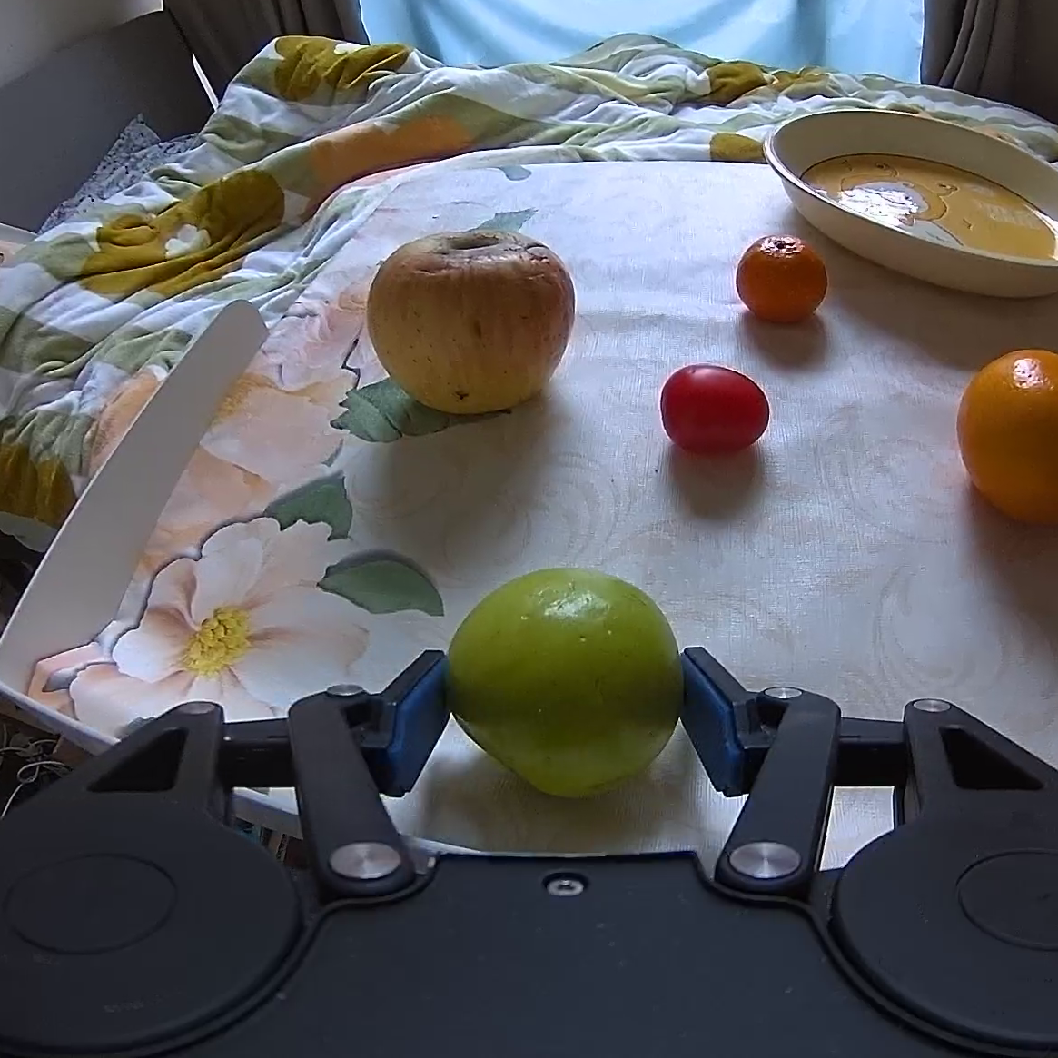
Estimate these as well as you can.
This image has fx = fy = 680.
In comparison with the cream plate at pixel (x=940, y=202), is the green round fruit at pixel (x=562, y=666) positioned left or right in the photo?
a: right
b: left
b
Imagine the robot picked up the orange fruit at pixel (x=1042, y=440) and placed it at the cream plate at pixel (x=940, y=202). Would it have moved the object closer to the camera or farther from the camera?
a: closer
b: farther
b
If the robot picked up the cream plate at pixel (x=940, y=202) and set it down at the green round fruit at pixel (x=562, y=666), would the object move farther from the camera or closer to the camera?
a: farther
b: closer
b
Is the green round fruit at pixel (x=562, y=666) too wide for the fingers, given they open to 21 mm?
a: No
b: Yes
b
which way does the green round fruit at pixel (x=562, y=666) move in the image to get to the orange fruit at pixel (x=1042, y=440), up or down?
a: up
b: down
a
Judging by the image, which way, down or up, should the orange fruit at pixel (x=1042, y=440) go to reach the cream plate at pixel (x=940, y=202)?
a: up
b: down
a
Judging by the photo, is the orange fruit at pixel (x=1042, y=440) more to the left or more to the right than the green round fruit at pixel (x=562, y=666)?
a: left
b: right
b
